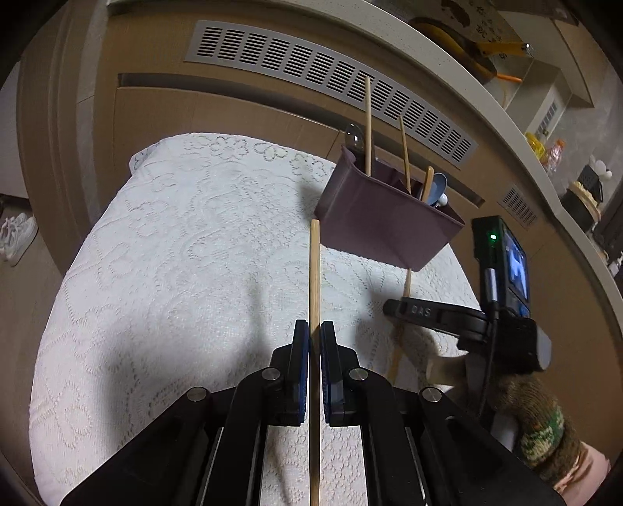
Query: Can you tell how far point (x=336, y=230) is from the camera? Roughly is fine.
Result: 28 centimetres, roughly.
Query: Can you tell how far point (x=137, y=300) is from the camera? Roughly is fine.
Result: 16 centimetres, roughly.
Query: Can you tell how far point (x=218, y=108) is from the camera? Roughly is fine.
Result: 33 centimetres, roughly.
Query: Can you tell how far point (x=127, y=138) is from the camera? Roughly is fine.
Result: 32 centimetres, roughly.
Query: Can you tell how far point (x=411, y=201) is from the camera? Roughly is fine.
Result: 25 centimetres, roughly.
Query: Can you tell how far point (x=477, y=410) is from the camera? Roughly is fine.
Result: 12 centimetres, roughly.
